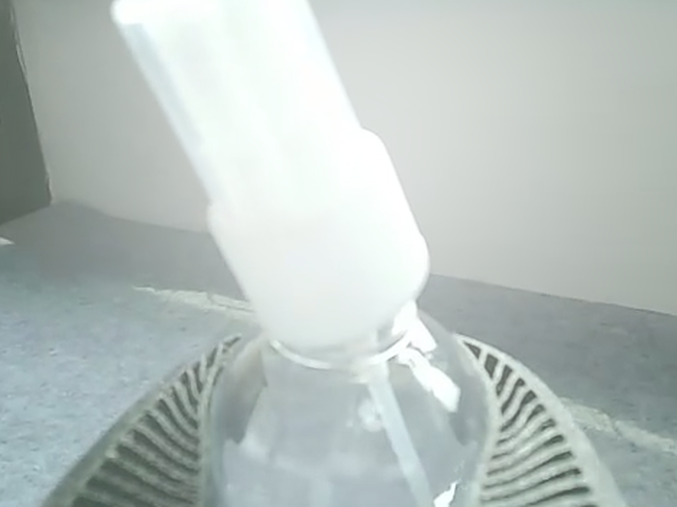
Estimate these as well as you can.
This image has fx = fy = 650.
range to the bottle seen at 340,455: 95 millimeters.
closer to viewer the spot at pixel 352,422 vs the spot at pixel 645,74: The spot at pixel 352,422.
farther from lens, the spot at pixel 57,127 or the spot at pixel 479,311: The spot at pixel 57,127.
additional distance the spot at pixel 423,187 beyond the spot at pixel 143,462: 416 millimeters.
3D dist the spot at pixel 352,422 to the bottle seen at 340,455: 5 millimeters.
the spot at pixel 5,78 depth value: 680 millimeters.
